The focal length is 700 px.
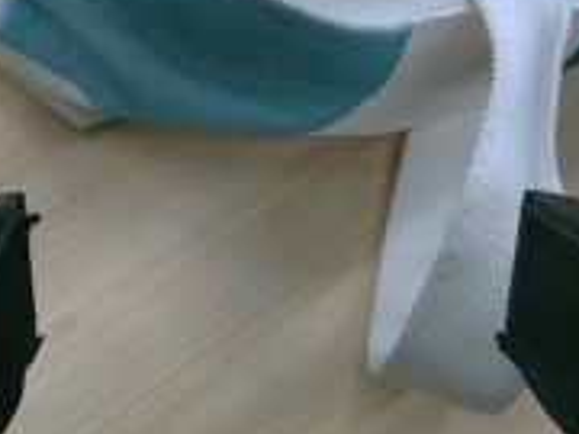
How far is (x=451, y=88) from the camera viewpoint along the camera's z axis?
158 millimetres

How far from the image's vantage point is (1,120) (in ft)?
0.603

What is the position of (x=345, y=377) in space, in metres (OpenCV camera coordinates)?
(0.013, 0.037, 0.167)

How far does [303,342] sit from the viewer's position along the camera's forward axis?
0.169 meters

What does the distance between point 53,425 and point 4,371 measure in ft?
0.252

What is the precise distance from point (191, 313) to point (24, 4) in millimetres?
81

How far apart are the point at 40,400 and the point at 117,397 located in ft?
0.058

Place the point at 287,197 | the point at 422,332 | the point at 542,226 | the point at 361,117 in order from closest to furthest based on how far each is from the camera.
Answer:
the point at 542,226 < the point at 422,332 < the point at 361,117 < the point at 287,197

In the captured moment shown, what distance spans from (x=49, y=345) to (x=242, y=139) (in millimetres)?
73

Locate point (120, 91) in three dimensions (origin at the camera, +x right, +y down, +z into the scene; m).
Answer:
(-0.039, -0.029, 0.155)

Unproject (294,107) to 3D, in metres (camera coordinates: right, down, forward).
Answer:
(0.001, -0.024, 0.151)

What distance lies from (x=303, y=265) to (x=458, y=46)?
64 millimetres

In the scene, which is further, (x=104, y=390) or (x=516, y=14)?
(x=104, y=390)

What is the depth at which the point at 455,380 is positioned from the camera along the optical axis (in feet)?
0.454

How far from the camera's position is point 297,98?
0.150 m

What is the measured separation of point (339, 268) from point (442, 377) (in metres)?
0.046

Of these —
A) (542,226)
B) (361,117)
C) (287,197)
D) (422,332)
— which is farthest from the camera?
(287,197)

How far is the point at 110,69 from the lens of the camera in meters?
0.148

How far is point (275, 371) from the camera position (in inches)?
6.52

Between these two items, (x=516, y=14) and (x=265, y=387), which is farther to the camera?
(x=265, y=387)

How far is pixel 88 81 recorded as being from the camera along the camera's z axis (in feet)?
0.510

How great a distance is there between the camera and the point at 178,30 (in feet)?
0.450
